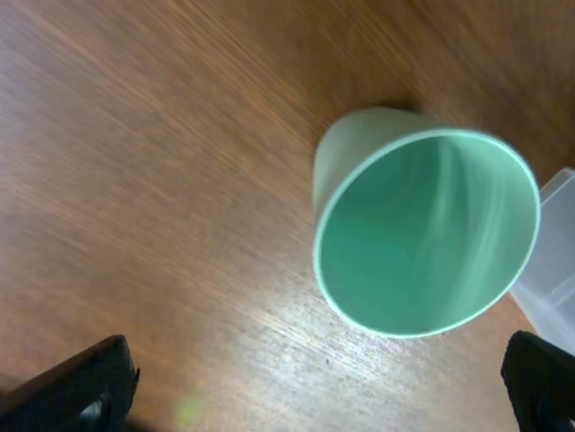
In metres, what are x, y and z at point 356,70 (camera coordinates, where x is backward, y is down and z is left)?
(-0.177, -0.067, -0.032)

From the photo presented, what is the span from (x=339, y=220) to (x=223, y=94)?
0.267 ft

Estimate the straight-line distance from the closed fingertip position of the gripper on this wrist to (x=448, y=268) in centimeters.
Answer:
8.9

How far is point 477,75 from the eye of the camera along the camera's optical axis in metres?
0.179

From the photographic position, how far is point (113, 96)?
179mm

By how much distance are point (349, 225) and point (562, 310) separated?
6.84 inches

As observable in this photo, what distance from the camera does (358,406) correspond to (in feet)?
0.934

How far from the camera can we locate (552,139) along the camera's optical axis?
7.69 inches

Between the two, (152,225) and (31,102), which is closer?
(31,102)

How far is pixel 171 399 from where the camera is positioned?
27.0 centimetres

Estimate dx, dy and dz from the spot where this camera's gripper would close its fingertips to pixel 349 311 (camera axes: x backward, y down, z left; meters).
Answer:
(-0.039, -0.001, -0.014)

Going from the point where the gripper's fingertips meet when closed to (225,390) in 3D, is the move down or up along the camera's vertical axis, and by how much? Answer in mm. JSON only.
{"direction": "down", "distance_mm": 85}

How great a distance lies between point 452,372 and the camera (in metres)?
0.274

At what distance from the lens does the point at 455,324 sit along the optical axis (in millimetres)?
139

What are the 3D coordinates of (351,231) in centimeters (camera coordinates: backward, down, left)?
(-19.1, 0.7, -3.2)

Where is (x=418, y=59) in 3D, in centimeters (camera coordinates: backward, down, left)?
(-17.5, -7.3, -6.1)

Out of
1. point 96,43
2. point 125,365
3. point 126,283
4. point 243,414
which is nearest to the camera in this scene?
point 125,365

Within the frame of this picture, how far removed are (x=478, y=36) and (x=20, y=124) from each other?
211 mm

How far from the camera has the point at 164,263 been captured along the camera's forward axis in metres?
0.220

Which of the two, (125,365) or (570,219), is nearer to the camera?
(125,365)

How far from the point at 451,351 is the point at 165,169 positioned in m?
0.221

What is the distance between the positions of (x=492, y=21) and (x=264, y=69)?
4.19 inches

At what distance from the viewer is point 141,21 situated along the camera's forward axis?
166 millimetres

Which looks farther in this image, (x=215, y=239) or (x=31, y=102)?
(x=215, y=239)

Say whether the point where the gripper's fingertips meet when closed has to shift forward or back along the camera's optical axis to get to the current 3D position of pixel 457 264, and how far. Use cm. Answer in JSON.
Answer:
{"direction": "forward", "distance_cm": 6.2}

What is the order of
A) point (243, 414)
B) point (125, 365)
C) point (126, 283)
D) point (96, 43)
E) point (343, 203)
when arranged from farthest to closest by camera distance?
point (243, 414)
point (126, 283)
point (343, 203)
point (96, 43)
point (125, 365)

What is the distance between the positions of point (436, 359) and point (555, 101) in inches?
7.18
